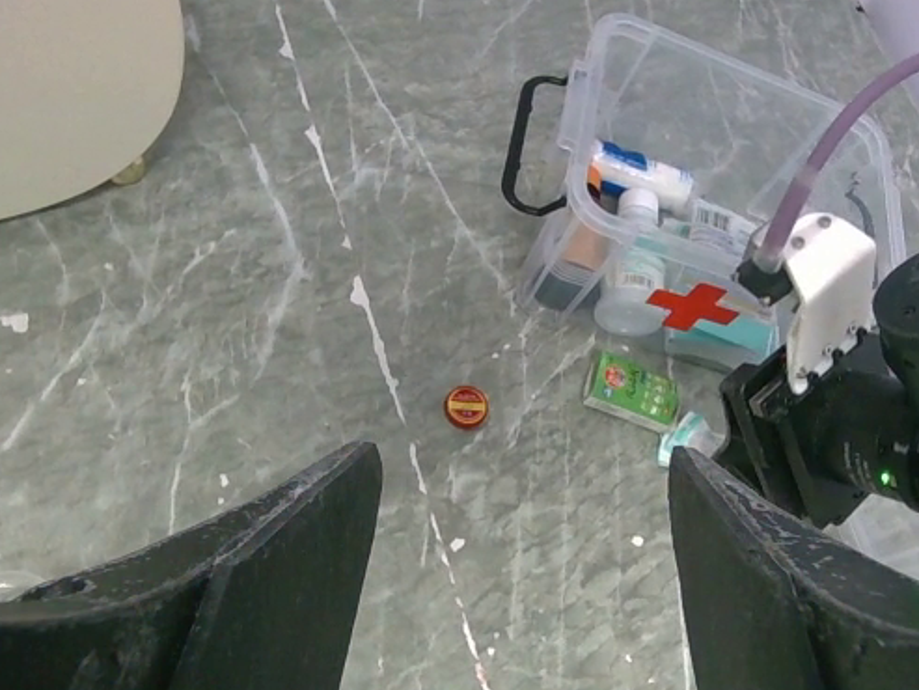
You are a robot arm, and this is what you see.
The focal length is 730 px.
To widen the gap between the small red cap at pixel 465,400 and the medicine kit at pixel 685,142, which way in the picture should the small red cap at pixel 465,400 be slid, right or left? left
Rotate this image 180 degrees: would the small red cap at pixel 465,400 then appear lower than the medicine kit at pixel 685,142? no
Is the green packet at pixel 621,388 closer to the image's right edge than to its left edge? yes
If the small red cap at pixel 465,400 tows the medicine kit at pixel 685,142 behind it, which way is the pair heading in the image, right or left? left
